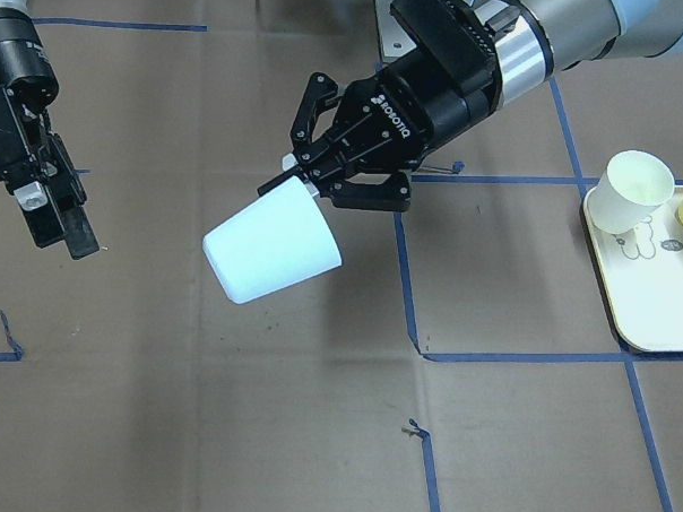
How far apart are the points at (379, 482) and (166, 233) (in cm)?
36.8
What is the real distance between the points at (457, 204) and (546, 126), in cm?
18.5
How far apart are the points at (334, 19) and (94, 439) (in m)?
0.652
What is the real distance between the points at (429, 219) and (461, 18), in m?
0.455
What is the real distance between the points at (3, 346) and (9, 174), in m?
0.395
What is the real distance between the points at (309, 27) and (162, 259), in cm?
41.2
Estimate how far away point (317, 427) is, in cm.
82.4
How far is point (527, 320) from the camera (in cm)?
89.5
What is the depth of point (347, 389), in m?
0.843
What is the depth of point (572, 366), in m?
0.869
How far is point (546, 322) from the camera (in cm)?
89.6
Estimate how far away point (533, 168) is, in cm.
99.8
